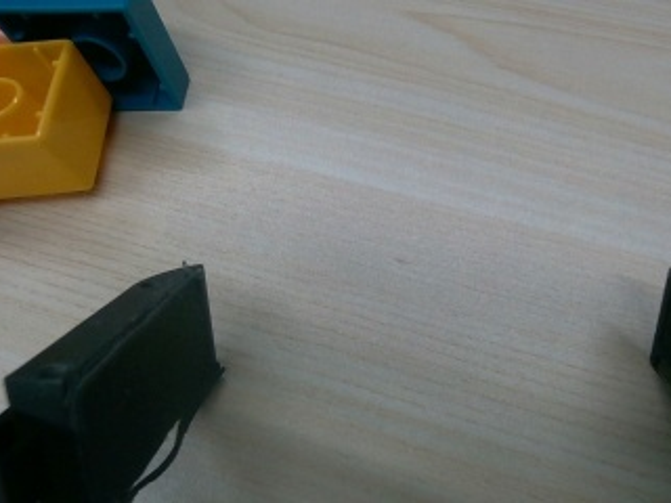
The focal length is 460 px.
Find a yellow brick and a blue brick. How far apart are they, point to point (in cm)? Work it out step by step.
Yellow brick: pixel (19, 120), depth ~ 10.1 cm
Blue brick: pixel (126, 53), depth ~ 11.5 cm
Difference across the image ~ 2.6 cm
Depth difference = 11.5 - 10.1 = 1.4 cm
Straight-line distance = sqrt(difference across the image**2 + depth difference**2) = sqrt(2.6**2 + 1.4**2) = 3.0 cm
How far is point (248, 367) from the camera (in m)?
0.10
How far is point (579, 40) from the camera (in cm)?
14.2
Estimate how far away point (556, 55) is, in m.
0.14
